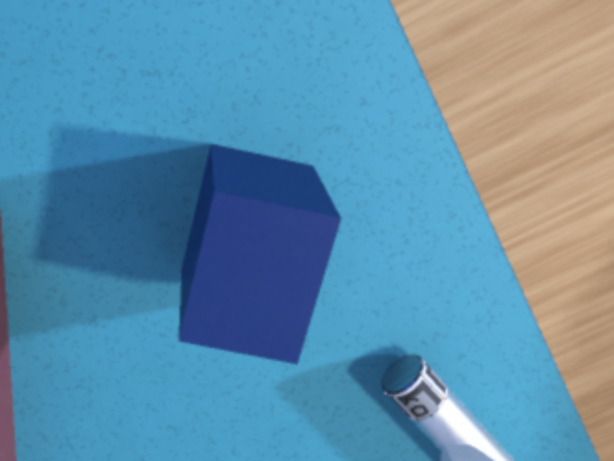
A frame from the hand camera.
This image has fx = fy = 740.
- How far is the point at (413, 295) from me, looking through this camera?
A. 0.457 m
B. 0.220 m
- B.
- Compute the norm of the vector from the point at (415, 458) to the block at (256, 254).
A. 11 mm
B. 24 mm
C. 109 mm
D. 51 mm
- C.
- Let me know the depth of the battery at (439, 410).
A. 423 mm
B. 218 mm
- B.
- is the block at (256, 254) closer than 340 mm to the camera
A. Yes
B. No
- A.
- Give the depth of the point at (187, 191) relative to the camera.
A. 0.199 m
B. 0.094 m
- A.
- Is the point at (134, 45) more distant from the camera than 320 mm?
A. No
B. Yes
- A.
